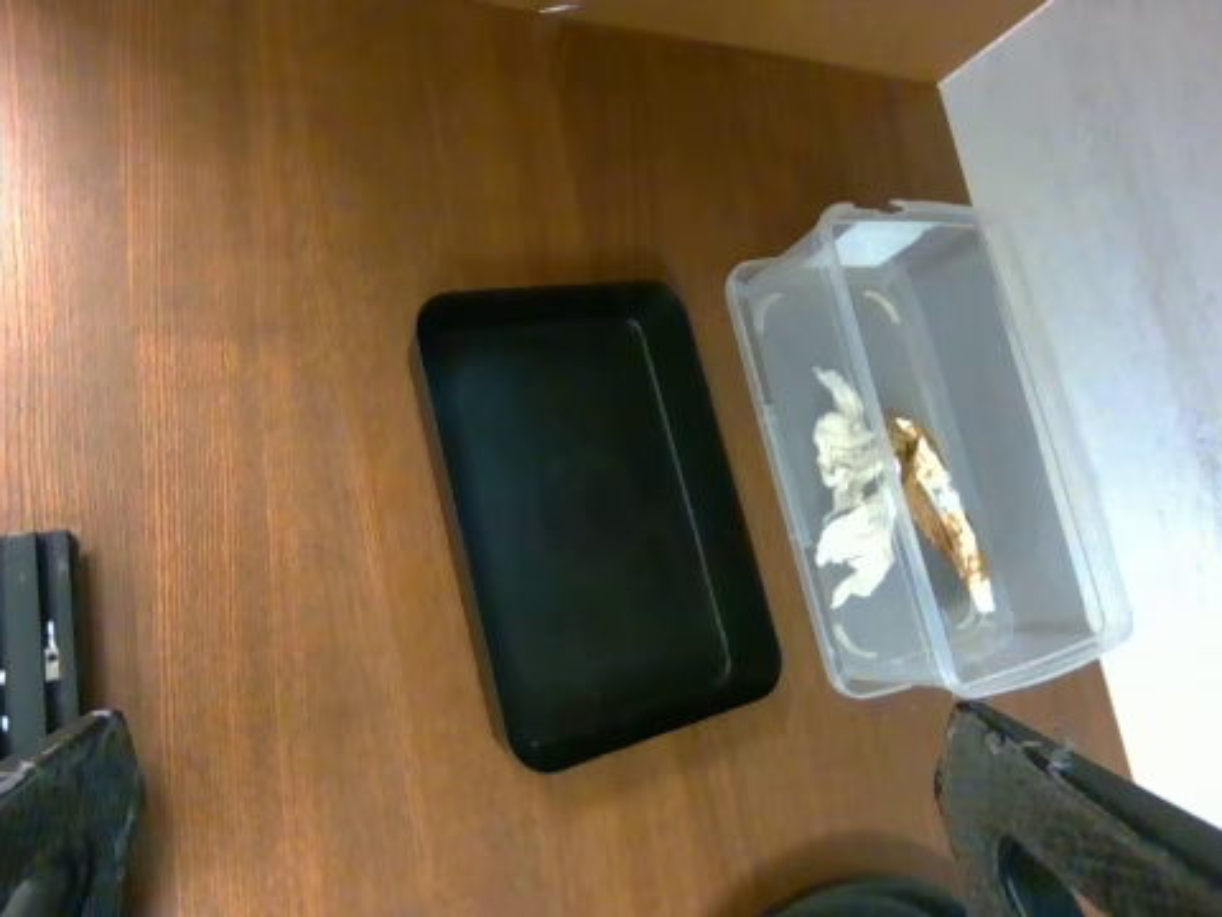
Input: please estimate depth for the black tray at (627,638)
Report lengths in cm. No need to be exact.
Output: Around 52 cm.
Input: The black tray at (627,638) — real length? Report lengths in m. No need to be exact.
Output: Around 0.28 m.
